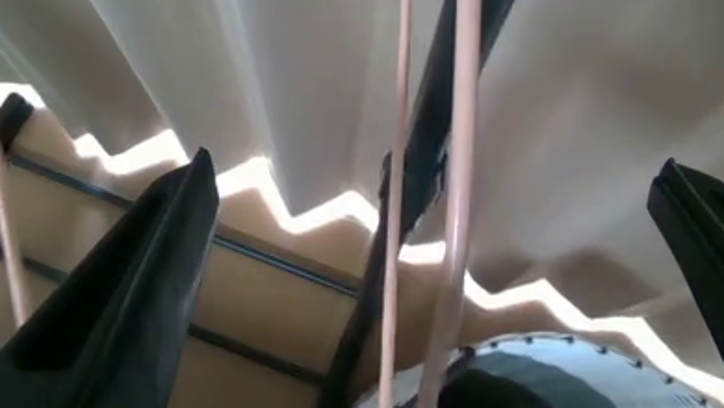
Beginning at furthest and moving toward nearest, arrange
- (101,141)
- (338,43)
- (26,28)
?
(101,141) > (26,28) > (338,43)

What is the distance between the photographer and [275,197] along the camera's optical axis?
3.527 feet

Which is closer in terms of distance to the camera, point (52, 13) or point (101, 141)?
point (52, 13)

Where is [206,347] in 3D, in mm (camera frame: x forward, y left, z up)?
(1011, 251, -236)

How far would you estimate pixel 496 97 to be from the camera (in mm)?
581

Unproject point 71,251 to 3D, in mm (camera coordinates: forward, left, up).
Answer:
(1047, 485, -79)

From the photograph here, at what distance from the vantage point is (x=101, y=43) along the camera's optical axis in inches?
30.49

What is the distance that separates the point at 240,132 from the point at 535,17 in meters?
0.59

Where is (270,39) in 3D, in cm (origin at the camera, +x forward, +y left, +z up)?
(63.4, 9.3, 17.0)

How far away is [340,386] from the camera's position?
979mm

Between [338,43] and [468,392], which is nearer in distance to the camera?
[338,43]

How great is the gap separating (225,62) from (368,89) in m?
0.19

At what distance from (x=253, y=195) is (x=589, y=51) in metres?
0.71

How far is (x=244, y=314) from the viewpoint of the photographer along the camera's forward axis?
1.03m

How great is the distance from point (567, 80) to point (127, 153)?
31.96 inches

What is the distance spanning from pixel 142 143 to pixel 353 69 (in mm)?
580

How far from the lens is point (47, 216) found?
105.9 centimetres

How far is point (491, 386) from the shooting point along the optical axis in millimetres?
910

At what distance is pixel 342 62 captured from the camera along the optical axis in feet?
2.10

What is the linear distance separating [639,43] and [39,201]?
981 millimetres

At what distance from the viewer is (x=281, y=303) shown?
3.404 ft

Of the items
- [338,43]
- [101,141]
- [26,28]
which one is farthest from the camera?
[101,141]

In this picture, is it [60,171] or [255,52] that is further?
[60,171]
